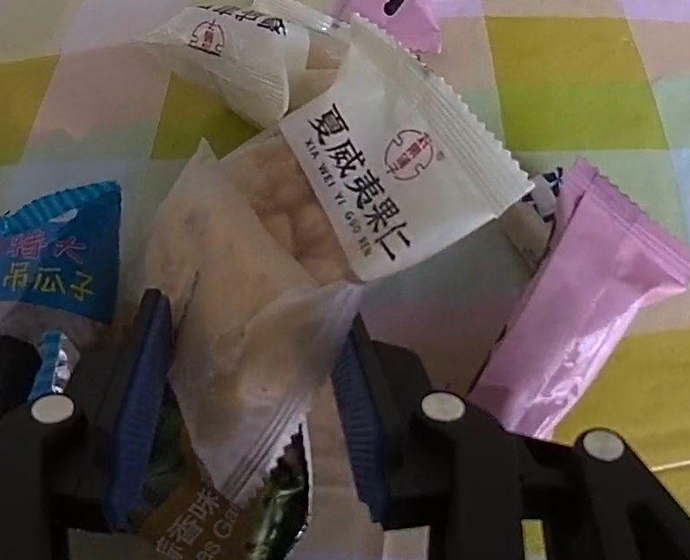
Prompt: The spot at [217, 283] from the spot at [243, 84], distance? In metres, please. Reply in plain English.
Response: The spot at [217, 283] and the spot at [243, 84] sit about 0.054 meters from each other.

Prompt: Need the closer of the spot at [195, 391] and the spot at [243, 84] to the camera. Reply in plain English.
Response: Of the spot at [195, 391] and the spot at [243, 84], the camera is closer to the spot at [195, 391].

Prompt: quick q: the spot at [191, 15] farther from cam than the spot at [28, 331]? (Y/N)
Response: Y

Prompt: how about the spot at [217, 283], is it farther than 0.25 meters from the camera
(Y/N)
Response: N

